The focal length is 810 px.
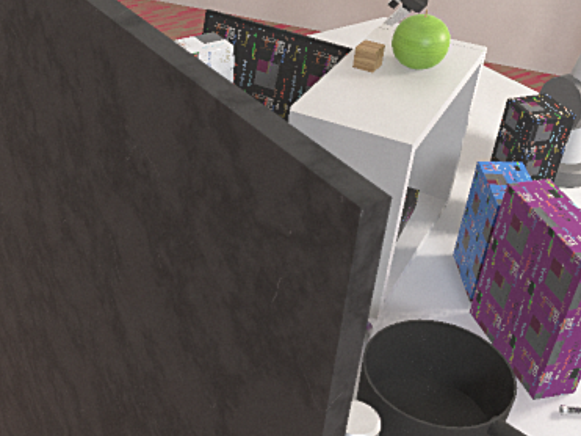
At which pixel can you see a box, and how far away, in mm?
(547, 287), 1000 mm

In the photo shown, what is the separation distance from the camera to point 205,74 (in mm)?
516

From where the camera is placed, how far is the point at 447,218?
1.367 meters

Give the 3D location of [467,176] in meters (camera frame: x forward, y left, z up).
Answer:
(1.481, -0.308, 0.072)

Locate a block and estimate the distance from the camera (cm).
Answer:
(368, 55), 113.6 cm

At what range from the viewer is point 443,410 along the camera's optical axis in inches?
40.06

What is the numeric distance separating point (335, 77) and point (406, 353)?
0.380 m

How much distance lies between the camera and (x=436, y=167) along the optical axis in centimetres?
135.9

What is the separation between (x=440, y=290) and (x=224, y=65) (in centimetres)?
44.9

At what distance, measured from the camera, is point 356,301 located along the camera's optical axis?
0.447m

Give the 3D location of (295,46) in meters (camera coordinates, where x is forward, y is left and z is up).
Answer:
(1.431, -0.007, 0.297)

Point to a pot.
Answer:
[459,394]

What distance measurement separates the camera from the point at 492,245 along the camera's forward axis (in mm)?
1103

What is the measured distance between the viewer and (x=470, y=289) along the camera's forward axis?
119.6cm

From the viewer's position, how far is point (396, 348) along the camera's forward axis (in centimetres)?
102.7
